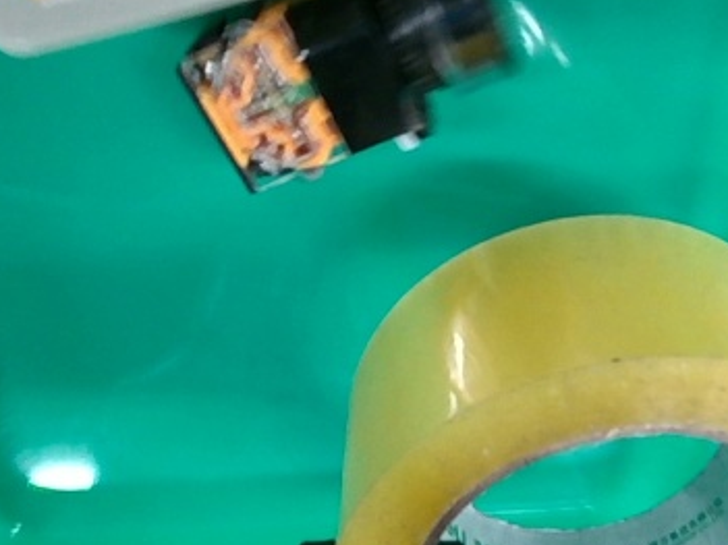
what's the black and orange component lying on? a shiny green surface
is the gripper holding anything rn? Can't tell, no clear grip visible
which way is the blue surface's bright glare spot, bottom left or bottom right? The glare spot is at the bottom left, but the surface is green, not blue.
Work out how far point <243, 191> is from the camera's viewpoint. roughly 21.4 cm
